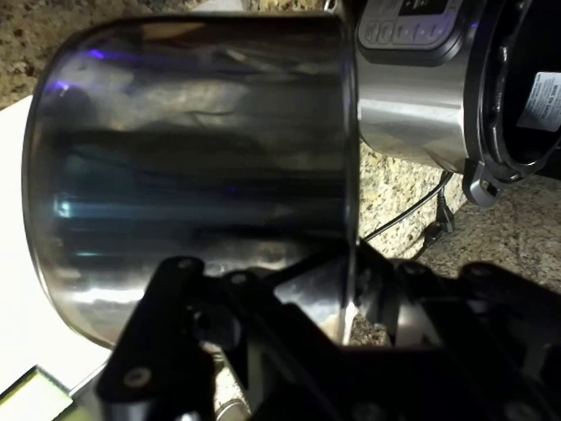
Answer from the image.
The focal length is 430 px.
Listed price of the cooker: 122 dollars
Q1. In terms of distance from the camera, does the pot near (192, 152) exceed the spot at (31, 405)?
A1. No

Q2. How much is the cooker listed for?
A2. The cooker is listed for 122 dollars.

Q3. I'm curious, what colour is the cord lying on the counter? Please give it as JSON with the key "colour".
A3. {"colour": "black"}

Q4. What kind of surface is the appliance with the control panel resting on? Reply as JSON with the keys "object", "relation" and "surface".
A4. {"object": "appliance with control panel", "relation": "on", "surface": "speckled stone-look countertop"}

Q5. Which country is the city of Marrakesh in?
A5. Morocco

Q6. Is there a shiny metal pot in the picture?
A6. Yes, there is a shiny metal pot in the picture.

